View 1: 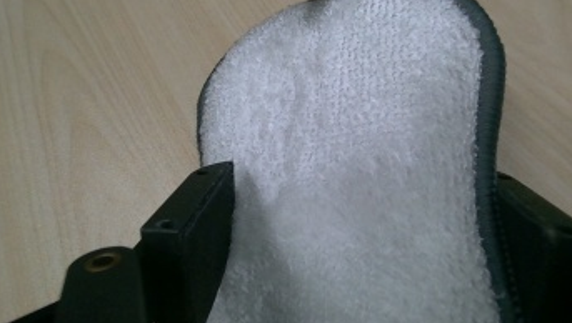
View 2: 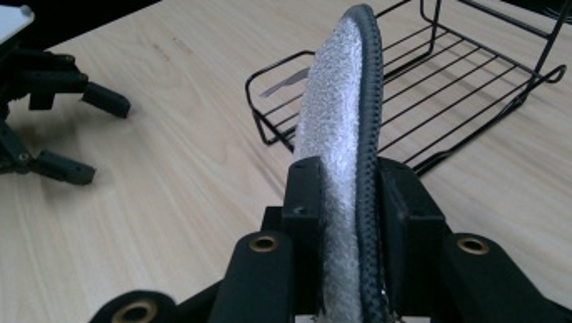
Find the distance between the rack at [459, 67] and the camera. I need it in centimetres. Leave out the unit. 33.4
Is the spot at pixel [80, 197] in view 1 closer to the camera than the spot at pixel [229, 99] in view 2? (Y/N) Y
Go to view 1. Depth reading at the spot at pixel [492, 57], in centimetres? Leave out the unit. 8.2
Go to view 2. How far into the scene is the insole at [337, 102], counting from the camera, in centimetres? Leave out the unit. 11.4
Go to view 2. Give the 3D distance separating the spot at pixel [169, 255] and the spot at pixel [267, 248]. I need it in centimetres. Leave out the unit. 21.5
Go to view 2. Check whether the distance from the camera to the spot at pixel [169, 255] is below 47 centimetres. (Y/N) Y
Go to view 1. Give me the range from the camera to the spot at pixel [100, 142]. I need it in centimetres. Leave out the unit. 14.2
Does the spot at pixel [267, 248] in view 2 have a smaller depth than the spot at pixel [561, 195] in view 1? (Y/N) Y
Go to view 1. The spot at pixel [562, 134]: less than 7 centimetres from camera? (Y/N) N
